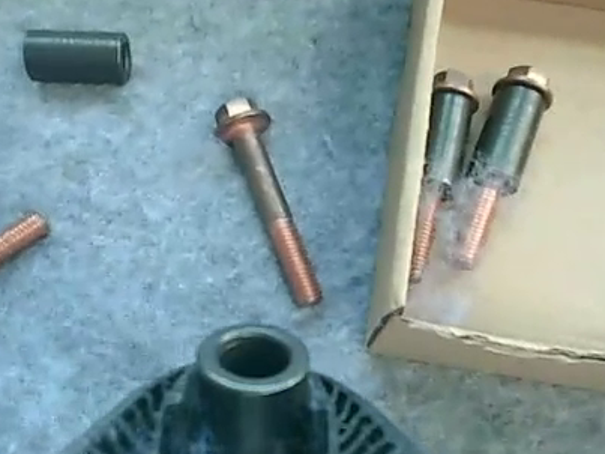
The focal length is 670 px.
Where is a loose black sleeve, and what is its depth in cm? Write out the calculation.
Pixel: (75, 54)
Opposite edges: (77, 32), (77, 83)
Apparent span = 83 - 32 = 51 px
True span ≈ 1.7 cm
Depth = focal length · true span / apparent span = 670 · 1.7 / 51 = 22.3 cm
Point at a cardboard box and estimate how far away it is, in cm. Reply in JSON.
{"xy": [418, 125], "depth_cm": 18.7}
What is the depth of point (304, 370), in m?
0.12
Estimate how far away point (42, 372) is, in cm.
21.4
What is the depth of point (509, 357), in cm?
17.8
